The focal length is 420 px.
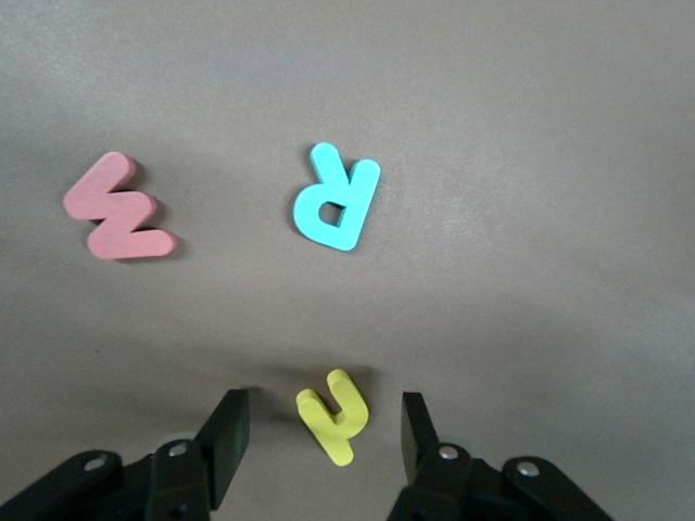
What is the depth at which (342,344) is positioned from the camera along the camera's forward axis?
0.166 metres

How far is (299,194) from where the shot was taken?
5.77 inches

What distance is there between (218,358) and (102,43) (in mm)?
112

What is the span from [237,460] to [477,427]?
10.4cm

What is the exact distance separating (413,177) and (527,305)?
76mm

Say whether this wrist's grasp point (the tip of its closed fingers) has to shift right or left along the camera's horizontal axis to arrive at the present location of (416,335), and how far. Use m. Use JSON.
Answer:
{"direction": "right", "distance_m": 0.037}

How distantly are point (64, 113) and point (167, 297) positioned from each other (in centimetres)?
6.8

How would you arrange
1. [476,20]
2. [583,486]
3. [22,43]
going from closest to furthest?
[22,43], [476,20], [583,486]

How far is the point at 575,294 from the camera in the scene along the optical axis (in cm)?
18.6

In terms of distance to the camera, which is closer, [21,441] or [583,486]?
[21,441]

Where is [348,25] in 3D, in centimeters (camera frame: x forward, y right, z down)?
(14.8, -0.1, -8.5)

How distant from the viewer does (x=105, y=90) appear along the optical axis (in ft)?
0.443

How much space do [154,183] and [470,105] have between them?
12.0 centimetres

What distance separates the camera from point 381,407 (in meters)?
0.174

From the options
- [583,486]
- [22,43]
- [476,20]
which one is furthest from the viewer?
[583,486]

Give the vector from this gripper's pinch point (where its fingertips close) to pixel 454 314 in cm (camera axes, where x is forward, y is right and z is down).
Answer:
(1.0, 5.3, -4.2)

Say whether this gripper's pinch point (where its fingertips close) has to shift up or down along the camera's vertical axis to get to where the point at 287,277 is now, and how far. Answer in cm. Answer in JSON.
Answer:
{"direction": "up", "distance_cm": 5.8}

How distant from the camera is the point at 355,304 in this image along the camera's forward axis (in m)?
0.165

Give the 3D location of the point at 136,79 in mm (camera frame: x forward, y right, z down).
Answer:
(136, -70, -61)

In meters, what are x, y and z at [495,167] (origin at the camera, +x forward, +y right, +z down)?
(0.168, 0.058, -0.039)

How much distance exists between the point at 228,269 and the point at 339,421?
7.3 centimetres

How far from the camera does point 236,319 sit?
0.156m

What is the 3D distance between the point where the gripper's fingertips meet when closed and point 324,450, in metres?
0.016

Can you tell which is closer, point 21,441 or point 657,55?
point 21,441

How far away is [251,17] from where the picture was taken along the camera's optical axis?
0.141 m

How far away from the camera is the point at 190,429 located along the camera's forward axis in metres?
0.158
